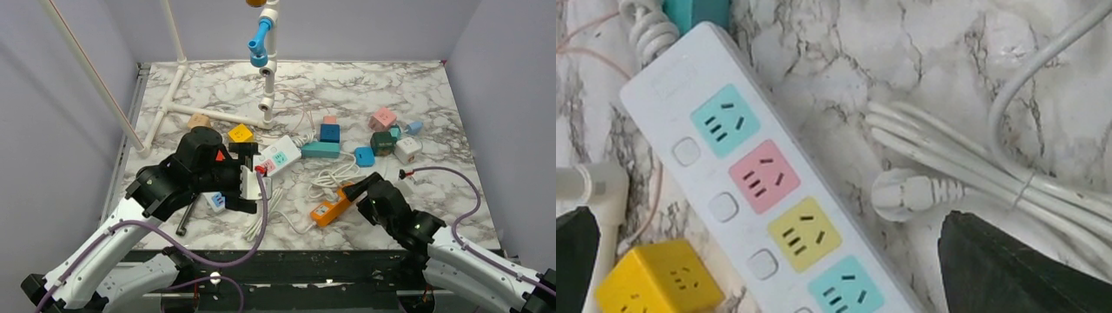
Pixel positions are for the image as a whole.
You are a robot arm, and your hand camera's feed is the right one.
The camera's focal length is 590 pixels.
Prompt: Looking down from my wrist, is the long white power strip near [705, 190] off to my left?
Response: Yes.

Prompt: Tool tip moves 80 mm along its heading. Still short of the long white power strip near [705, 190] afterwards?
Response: Yes.

